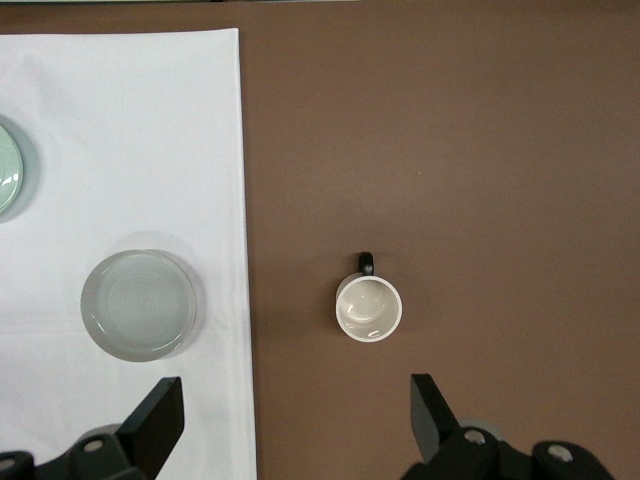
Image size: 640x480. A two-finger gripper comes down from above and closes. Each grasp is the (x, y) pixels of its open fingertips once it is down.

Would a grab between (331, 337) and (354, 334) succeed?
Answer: No

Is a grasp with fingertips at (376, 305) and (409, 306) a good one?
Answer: Yes

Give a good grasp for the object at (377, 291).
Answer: [[365, 305], [400, 287]]

